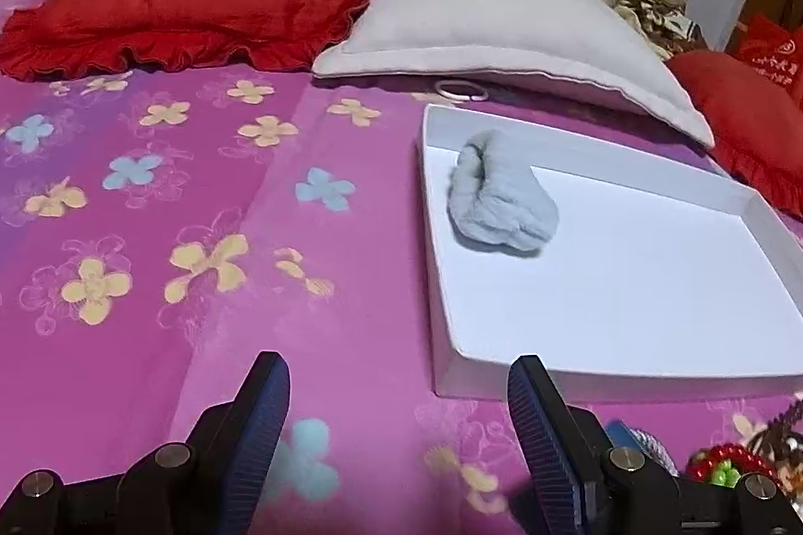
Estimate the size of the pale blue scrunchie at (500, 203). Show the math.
Physical size ~ 6.9 cm
Opposite edges: (462, 148), (529, 252)
Size in pixels = sqrt((529 - 462)**2 + (252 - 148)**2) = 124 px
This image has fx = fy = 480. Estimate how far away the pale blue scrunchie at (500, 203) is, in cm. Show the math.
Depth = focal length * physical size / size in pixels = 480 * 6.9 / 124 = 26.7 cm
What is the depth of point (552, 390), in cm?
10.0
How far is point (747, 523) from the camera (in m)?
0.054
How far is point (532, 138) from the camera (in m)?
0.338
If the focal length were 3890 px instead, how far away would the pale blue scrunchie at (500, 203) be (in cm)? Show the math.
Depth = focal length * physical size / size in pixels = 3890 * 6.9 / 124 = 216.5 cm
